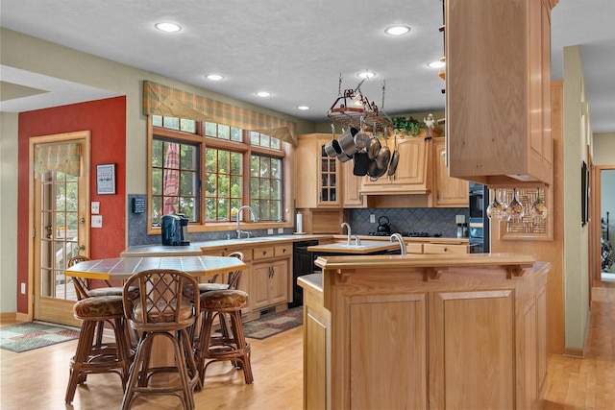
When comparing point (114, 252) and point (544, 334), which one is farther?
point (114, 252)

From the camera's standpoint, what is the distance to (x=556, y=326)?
4.37 m

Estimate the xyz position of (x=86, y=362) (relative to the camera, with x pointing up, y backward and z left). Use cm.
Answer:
(-102, -336, 143)

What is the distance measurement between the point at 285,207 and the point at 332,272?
4840 millimetres

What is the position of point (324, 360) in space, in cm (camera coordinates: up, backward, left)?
(-74, -248, -8)

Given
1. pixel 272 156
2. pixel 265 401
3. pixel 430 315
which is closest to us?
pixel 430 315

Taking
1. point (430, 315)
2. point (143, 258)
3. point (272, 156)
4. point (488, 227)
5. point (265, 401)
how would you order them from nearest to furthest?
point (430, 315), point (265, 401), point (143, 258), point (488, 227), point (272, 156)

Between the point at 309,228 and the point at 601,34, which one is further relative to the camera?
the point at 309,228

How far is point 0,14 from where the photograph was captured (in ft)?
11.7

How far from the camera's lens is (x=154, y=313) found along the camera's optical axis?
312 centimetres

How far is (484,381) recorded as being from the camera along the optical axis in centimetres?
261

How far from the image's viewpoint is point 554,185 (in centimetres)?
438

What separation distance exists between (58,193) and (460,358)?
455 cm

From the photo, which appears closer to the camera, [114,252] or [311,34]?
[311,34]

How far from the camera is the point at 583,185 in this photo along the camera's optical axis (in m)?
4.81

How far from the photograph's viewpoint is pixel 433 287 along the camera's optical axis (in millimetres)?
2549

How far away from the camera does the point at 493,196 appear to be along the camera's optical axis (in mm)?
3420

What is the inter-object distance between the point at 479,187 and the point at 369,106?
1872mm

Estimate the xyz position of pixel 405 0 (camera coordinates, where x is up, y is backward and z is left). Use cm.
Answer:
(131, -333, -63)

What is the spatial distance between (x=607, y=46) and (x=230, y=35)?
3.11m

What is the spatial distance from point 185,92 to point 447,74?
12.2ft

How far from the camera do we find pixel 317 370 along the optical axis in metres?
2.55

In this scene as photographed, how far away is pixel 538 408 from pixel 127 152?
12.8ft
